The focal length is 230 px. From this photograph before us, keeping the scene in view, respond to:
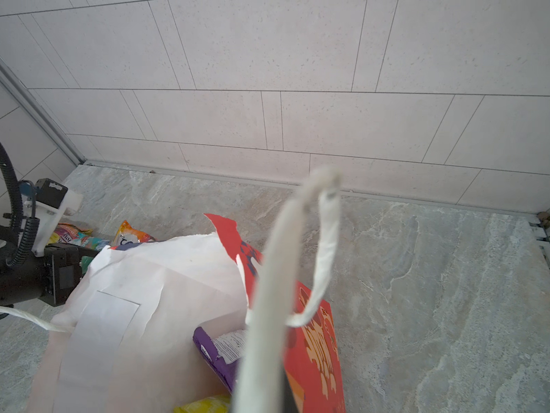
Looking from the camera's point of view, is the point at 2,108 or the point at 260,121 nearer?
the point at 260,121

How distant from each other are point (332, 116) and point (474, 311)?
14.76 inches

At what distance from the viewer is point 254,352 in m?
0.082

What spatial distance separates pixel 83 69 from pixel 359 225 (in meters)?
0.662

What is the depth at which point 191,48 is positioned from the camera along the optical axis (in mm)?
417

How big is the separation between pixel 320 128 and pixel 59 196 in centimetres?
43.0

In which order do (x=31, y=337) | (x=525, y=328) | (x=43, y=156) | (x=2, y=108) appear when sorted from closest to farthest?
(x=525, y=328)
(x=31, y=337)
(x=2, y=108)
(x=43, y=156)

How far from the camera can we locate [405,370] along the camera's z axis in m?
0.322

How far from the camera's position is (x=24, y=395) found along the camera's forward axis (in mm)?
325

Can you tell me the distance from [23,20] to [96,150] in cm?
30.1

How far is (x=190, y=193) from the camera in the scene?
1.864ft

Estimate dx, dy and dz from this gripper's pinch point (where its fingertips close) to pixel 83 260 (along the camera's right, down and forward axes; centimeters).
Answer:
(-25.7, 1.2, 20.9)

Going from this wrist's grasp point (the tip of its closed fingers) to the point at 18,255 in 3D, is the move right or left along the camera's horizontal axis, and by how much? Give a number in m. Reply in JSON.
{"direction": "left", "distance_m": 0.282}

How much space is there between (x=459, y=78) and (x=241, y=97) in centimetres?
34.7

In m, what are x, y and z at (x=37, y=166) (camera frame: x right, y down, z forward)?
(-0.675, -0.106, 0.624)

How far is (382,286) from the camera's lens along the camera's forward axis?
0.397m

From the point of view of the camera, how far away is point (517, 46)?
326mm

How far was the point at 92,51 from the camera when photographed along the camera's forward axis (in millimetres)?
463

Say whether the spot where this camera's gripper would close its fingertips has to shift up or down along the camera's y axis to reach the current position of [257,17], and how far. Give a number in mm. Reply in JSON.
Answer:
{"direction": "up", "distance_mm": 321}

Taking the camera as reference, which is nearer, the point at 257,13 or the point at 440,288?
the point at 257,13

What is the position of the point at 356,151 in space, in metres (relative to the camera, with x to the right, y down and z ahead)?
(0.164, -0.101, 0.487)

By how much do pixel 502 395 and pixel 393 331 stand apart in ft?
0.443

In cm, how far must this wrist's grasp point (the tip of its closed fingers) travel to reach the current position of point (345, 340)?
31.4

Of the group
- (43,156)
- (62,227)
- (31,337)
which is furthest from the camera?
(43,156)

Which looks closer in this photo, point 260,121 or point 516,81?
point 516,81

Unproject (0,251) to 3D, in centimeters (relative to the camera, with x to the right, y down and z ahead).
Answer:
(-31.2, 4.7, 24.1)

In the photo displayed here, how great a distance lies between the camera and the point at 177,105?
50.9 centimetres
